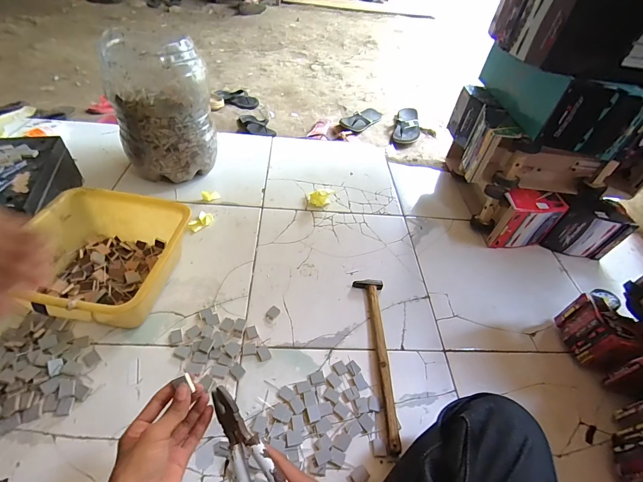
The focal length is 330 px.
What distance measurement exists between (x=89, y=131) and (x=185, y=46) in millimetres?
535

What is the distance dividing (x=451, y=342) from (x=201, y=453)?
492 mm

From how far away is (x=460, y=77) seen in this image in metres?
1.76

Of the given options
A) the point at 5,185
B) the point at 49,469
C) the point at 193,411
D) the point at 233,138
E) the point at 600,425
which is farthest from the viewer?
the point at 233,138

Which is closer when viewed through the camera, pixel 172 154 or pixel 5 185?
pixel 5 185

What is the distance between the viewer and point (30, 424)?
485 mm

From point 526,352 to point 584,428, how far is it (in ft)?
0.48

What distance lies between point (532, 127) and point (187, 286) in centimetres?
85.8

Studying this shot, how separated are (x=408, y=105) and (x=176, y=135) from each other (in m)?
1.15

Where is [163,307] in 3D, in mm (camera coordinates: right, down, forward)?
(-311, 132, 641)

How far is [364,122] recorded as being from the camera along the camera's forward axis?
138.2 cm

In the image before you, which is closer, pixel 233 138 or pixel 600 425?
pixel 600 425

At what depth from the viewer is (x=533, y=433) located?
0.41 meters

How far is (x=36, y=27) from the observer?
6.612 ft

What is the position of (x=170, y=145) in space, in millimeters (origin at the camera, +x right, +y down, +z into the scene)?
(-373, -235, 801)

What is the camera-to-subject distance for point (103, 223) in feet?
2.32

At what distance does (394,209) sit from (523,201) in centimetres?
32.0

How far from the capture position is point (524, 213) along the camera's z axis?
0.79m

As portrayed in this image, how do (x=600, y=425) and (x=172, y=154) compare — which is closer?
(x=600, y=425)

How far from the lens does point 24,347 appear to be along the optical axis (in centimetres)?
54.3

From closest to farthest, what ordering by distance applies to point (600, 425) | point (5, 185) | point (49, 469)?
point (49, 469) → point (600, 425) → point (5, 185)

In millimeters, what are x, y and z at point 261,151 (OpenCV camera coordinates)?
(-199, -297, 1075)

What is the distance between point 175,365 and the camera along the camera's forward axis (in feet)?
1.87
